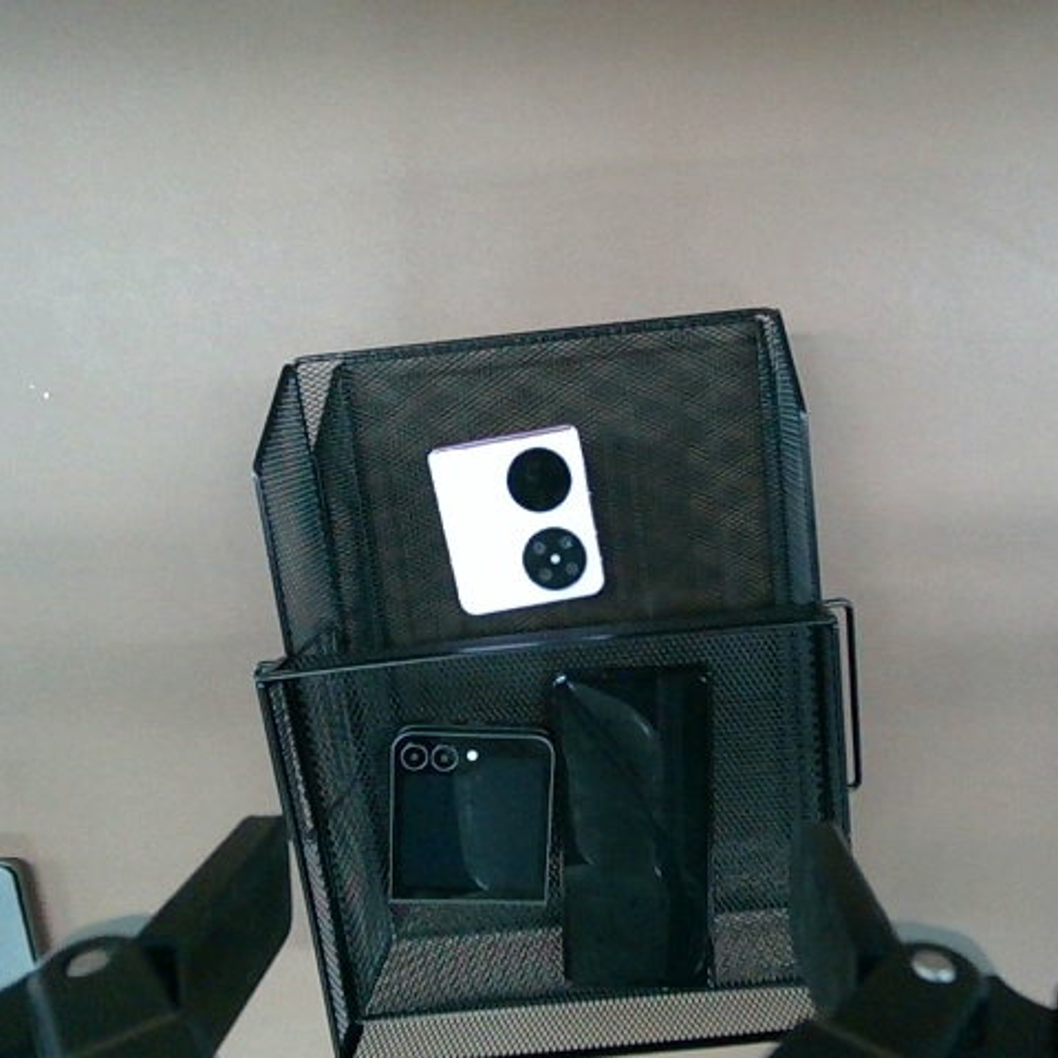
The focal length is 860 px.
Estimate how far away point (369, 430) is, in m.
0.490
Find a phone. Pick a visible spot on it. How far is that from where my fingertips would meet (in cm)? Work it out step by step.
Where the fingertips would meet: pixel (548, 843), depth ≈ 16.4 cm
Phone: pixel (470, 787), depth ≈ 38.0 cm
Forward = object depth − fingertip depth = 38.0 − 16.4 = 21.6 cm
Right of the fingertips ≈ -4.9 cm
Down from the fingertips ≈ 5.4 cm
Distance = √(forward² + right² + down²) = √(21.6² + (-4.9)² + 5.4²) = 22.8 cm
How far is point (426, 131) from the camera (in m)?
0.465
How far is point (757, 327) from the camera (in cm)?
47.4
